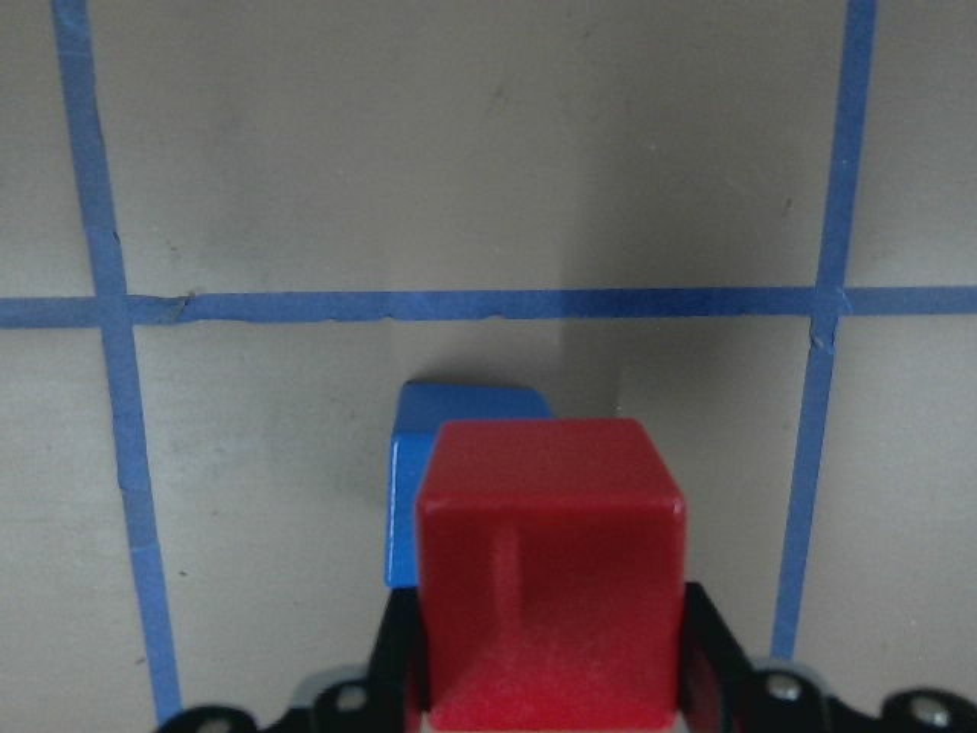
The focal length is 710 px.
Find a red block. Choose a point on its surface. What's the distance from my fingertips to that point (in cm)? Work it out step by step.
Where the fingertips would meet: pixel (545, 627), depth ≈ 16.0 cm
Red block: pixel (551, 519), depth ≈ 12.5 cm
Forward = object depth - fingertip depth = 12.5 - 16.0 = -3.5 cm
Right of the fingertips ≈ -0.1 cm
Down from the fingertips ≈ -3.2 cm
Distance = √(forward² + right² + down²) = √((-3.5)² + (-0.1)² + (-3.2)²) = 4.7 cm
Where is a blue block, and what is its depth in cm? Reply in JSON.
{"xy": [425, 405], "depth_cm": 22.0}
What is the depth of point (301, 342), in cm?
23.4
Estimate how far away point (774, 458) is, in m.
0.258
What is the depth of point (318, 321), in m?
0.233
